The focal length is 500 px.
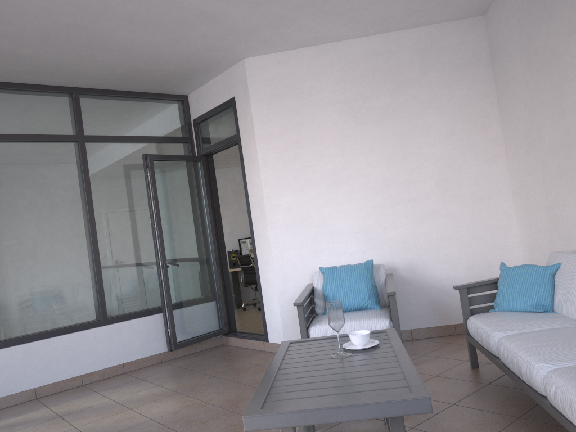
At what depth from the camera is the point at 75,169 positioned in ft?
16.2

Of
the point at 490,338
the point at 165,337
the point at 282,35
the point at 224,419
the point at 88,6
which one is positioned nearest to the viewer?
the point at 490,338

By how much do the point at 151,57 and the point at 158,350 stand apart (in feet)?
9.56

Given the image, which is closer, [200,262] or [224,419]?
[224,419]

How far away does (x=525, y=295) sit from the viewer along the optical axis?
3.27 metres

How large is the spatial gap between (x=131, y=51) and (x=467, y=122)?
3.09m

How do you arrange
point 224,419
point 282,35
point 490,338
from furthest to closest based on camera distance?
point 282,35 → point 224,419 → point 490,338

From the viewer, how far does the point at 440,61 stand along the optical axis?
4676 millimetres

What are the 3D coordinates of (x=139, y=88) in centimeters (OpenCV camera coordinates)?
(-158, -136, 531)

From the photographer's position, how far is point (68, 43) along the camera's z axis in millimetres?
4007

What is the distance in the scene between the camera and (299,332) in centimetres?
477

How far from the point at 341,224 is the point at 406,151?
92 cm

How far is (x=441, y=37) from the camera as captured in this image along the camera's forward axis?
4.68m

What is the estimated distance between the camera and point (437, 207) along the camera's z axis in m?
4.65

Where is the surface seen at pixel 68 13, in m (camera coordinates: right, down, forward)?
(-1.55, -1.43, 3.53)

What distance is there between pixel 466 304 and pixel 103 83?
13.0 feet

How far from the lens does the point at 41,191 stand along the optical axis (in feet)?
15.5

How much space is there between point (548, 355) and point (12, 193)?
4.44 metres

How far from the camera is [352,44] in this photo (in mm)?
4769

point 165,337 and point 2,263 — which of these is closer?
point 2,263

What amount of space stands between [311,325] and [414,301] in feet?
3.92

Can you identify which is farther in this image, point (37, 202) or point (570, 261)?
point (37, 202)

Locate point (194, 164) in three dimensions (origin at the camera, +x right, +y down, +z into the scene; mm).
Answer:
(-1039, -574, 5566)
